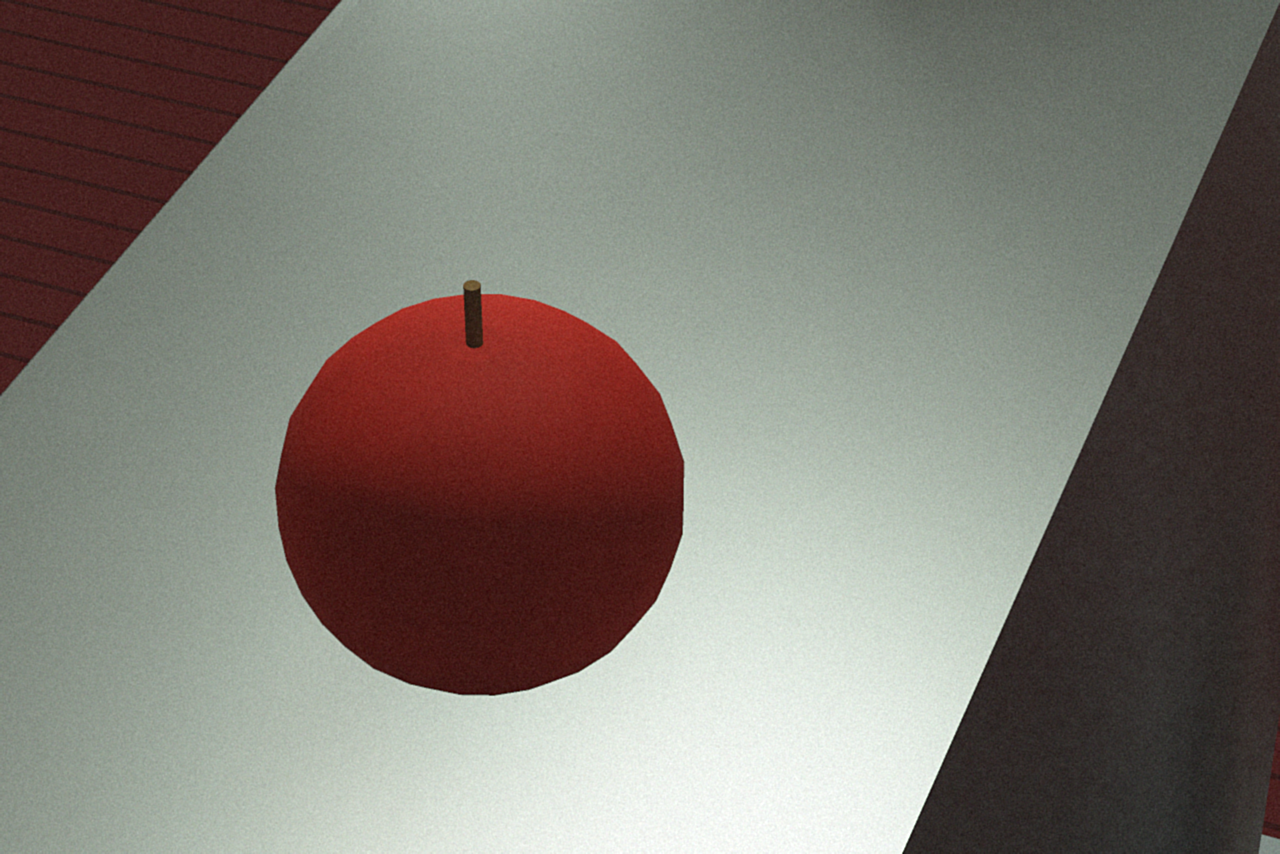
1. Depth reading at pixel (x=1259, y=824)?
[A] 196 centimeters [B] 102 centimeters
B
2. Depth reading at pixel (x=1250, y=833)?
[A] 100 centimeters [B] 36 centimeters [C] 60 centimeters [D] 22 centimeters
A
3. Depth reading at pixel (x=76, y=119)?
[A] 611 centimeters [B] 304 centimeters
B
4. Depth reading at pixel (x=300, y=673)?
[A] 51 centimeters [B] 84 centimeters
A
5. Depth reading at pixel (x=1272, y=800)?
[A] 235 centimeters [B] 477 centimeters
A
6. Depth reading at pixel (x=92, y=54)?
[A] 313 centimeters [B] 456 centimeters
A
7. In three-dimensional space, how far apart are pixel (x=92, y=54) and pixel (x=300, y=673)?
[A] 268 centimeters [B] 1460 centimeters [C] 472 centimeters [D] 830 centimeters
A
8. Tell me the distance between the camera and pixel (x=149, y=403).
[A] 56 centimeters [B] 117 centimeters [C] 27 centimeters
A
